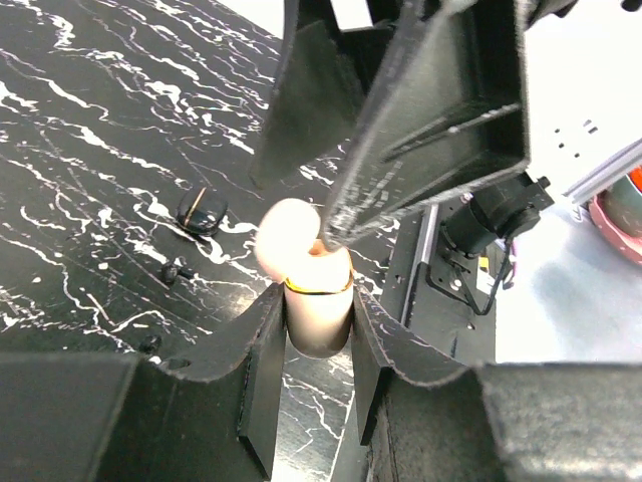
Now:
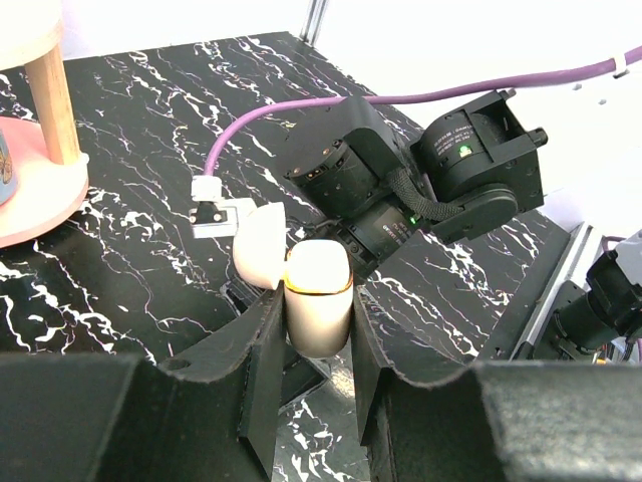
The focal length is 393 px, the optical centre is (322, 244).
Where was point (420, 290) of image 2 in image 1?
hidden
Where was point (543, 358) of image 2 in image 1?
[439, 276]
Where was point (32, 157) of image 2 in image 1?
out of view
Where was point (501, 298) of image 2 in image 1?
[391, 223]
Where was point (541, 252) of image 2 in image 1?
hidden
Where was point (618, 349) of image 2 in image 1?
[495, 243]
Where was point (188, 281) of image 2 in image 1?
[10, 322]
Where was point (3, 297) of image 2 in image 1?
out of view
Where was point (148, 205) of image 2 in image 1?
out of view
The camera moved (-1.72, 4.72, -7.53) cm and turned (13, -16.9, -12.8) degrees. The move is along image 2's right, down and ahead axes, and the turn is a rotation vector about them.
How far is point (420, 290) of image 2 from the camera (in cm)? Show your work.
Same point in image 1: hidden, so can't triangulate
Depth: about 50.3 cm
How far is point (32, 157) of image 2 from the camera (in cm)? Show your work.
Same point in image 1: out of view, so can't triangulate
Depth: about 41.2 cm
